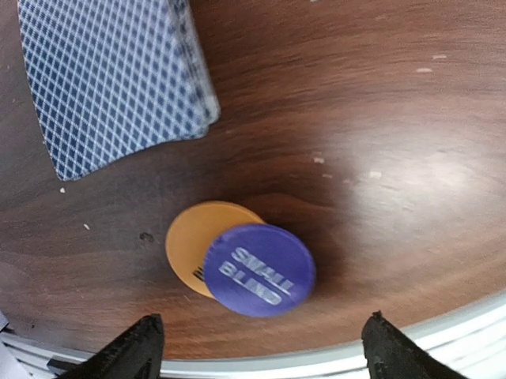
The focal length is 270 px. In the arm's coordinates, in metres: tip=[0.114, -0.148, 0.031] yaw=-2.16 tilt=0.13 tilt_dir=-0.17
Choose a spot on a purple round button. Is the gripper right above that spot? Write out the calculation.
Purple round button: at (258, 268)
Where the gripper would land: (265, 306)
Gap right in the image ≈ -0.003 m
Gap up in the image ≈ 0.021 m
Image right, in the arm's axes = (cos(yaw), sin(yaw)) = (cos(-2.16), sin(-2.16)) = (-0.556, -0.831)
Image up, in the arm's axes = (-sin(yaw), cos(yaw)) = (0.831, -0.556)
Move = gap right × image right + gap up × image up = -0.003 × (-0.556, -0.831) + 0.021 × (0.831, -0.556) = (0.019, -0.009) m
Goal = tip + move = (0.114, -0.148) + (0.019, -0.009) = (0.133, -0.157) m
Distance to move = √(0.019² + (-0.009)²) = 0.021 m
Lined up (within 0.02 m)? 0.021 ≥ 0.02, so no
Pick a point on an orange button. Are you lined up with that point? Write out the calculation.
Orange button: at (198, 227)
Where the gripper would land: (265, 306)
Gap right in the image ≈ -0.028 m
Gap up in the image ≈ 0.036 m
Image right, in the arm's axes = (cos(yaw), sin(yaw)) = (cos(-2.16), sin(-2.16)) = (-0.556, -0.831)
Image up, in the arm's axes = (-sin(yaw), cos(yaw)) = (0.831, -0.556)
Move = gap right × image right + gap up × image up = -0.028 × (-0.556, -0.831) + 0.036 × (0.831, -0.556) = (0.045, 0.003) m
Goal = tip + move = (0.114, -0.148) + (0.045, 0.003) = (0.159, -0.145) m
Distance to move = √(0.045² + 0.003²) = 0.045 m
Lined up (within 0.02 m)? 0.045 ≥ 0.02, so no
